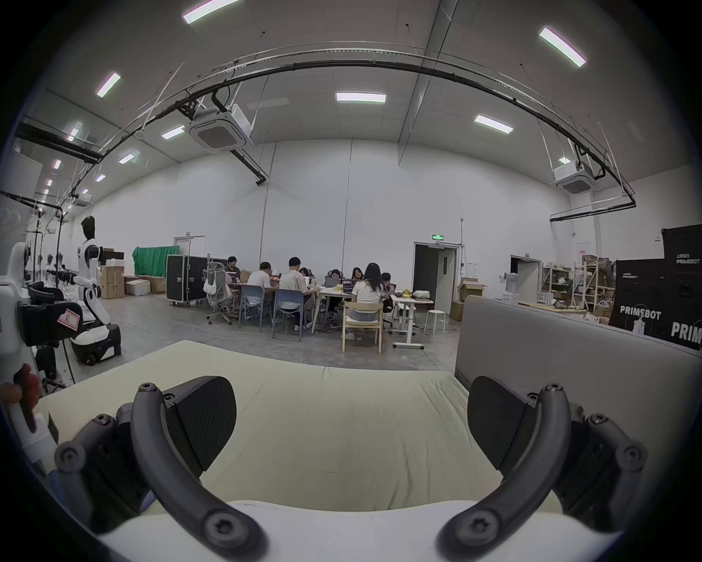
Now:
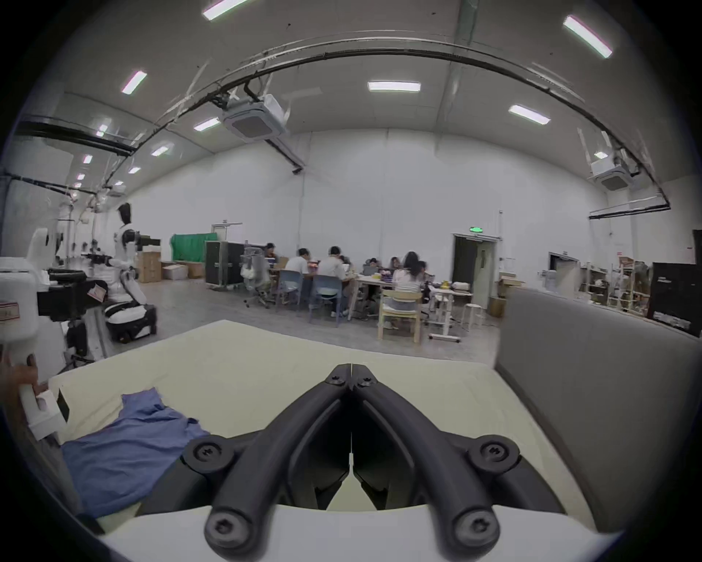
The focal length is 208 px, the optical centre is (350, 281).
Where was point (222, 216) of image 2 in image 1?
[186, 229]
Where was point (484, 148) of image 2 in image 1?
[446, 158]
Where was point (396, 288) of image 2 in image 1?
[357, 300]
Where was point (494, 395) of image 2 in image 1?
[455, 404]
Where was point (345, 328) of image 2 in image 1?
[309, 342]
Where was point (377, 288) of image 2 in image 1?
[339, 300]
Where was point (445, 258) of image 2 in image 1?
[408, 266]
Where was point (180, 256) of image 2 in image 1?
[142, 270]
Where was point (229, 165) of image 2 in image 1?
[193, 175]
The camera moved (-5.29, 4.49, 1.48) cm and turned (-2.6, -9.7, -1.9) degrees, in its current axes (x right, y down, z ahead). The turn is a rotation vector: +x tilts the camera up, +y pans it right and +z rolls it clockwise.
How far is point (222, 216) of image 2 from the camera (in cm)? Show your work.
Same point in image 1: (186, 229)
Lens distortion: too large to triangulate
Estimated depth ~ 688.5 cm
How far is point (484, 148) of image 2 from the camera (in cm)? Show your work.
Same point in image 1: (446, 158)
Lens distortion: too large to triangulate
Estimated depth ~ 496.7 cm
